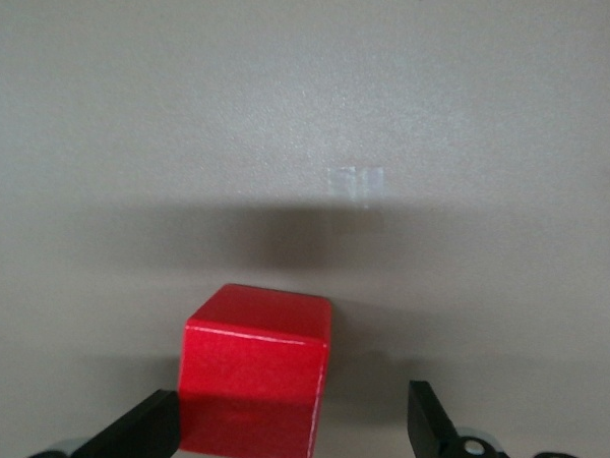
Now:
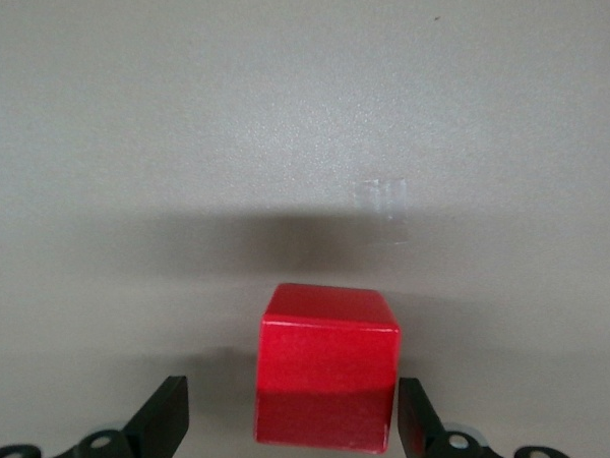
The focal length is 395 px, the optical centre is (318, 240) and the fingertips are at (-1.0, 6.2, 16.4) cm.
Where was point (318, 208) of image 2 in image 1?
[291, 194]
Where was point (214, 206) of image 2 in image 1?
[183, 189]
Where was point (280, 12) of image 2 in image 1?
out of view
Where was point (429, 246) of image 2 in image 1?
[406, 239]
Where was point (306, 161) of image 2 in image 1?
[280, 145]
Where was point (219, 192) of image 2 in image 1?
[188, 175]
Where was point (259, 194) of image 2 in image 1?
[230, 178]
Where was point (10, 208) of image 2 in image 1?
out of view
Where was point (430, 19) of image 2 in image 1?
out of view
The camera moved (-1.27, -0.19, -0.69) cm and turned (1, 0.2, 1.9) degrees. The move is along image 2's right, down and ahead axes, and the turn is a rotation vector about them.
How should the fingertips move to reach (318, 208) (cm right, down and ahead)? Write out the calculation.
Same point in image 1: (291, 194)
Lens distortion: small
Corrected for the turn = (291, 194) rotated by (-1, -0.2, -1.9) degrees = (288, 202)
Disparity in x = 288 − 318 = -30 px
Pixels from centre = 288 − 318 = -30 px
Depth = (focal length × move right − pixels from centre × move ahead) / disparity = (395 × (-1.27) − (-30) × (-0.69)) / (-30) = (-501.65 − 20.7) / (-30) = -522.35 / (-30) = 17.4 cm
Right of the camera = (x − centre x) × depth / focal length = (318 − 318) × 17.4 / 395 = 0.0 cm
Down from the camera = (y − centre y) × depth / focal length = (208 − 240) × 17.4 / 395 = -1.4 cm
From the fingertips = (right, down, depth) − fingertips = (0.0, -1.4, 17.4) − (-1.0, 6.2, 16.4) = (1.0, -7.6, 1.0) cm
Between the fingers? no
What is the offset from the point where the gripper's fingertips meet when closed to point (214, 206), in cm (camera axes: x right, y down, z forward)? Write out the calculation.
Same point in image 1: (183, 189)
Lens distortion: small
Corrected for the turn = (183, 189) rotated by (-1, -0.2, -1.9) degrees = (180, 200)
Disparity in x = 180 − 214 = -34 px
Pixels from centre = 180 − 318 = -138 px
Depth = (focal length × move right − pixels from centre × move ahead) / disparity = (395 × (-1.27) − (-138) × (-0.69)) / (-34) = (-501.65 − 95.22) / (-34) = -596.87 / (-34) = 17.6 cm
Right of the camera = (x − centre x) × depth / focal length = (214 − 318) × 17.6 / 395 = -4.6 cm
Down from the camera = (y − centre y) × depth / focal length = (206 − 240) × 17.6 / 395 = -1.5 cm
From the fingertips = (right, down, depth) − fingertips = (-4.6, -1.5, 17.6) − (-1.0, 6.2, 16.4) = (-3.6, -7.7, 1.2) cm
Between the fingers? no
